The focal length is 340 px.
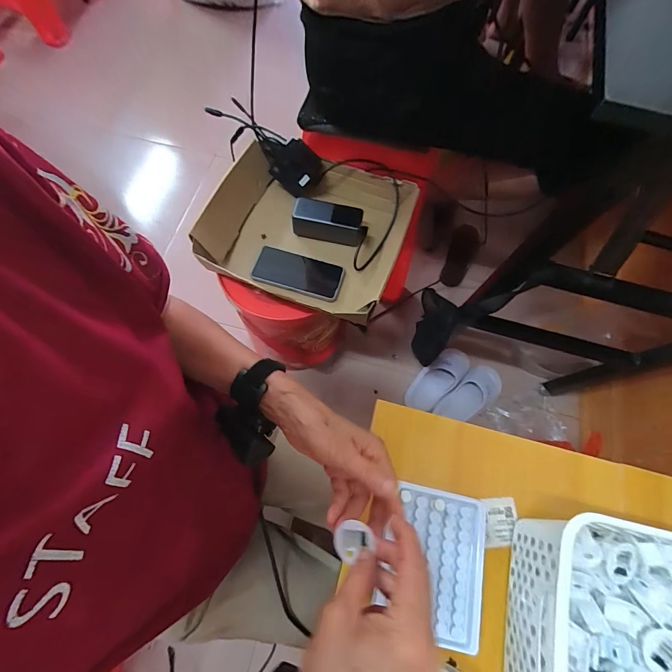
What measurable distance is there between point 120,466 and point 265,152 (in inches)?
24.94

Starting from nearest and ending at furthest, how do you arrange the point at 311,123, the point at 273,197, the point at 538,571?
the point at 538,571 < the point at 311,123 < the point at 273,197

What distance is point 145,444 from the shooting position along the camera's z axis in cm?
22.7

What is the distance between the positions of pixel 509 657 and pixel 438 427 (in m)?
0.222

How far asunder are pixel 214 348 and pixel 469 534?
318 millimetres

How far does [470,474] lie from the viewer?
0.412 meters

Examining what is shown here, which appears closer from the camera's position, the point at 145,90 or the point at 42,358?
the point at 42,358

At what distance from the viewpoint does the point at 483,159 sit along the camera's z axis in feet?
2.043

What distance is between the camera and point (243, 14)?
124.8cm

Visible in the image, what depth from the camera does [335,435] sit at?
28.1 cm

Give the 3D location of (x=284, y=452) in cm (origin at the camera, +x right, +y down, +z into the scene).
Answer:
(-7.0, 15.8, 45.6)

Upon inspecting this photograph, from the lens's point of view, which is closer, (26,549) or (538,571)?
(26,549)

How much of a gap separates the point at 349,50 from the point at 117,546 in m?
0.605

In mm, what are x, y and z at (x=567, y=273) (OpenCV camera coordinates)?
(323, -86, 486)

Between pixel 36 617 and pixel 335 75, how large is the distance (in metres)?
0.649

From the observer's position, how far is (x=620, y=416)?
0.833 m

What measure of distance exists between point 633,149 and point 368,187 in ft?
1.509

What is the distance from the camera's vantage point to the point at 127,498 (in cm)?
22.5

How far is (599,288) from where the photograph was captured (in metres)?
0.492

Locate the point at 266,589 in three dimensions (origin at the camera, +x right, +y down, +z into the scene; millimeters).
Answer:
(-84, 309, 405)

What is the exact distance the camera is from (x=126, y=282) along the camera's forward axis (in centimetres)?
23.2

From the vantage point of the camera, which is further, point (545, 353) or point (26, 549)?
point (545, 353)

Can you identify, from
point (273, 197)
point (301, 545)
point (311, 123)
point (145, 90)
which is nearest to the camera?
point (301, 545)
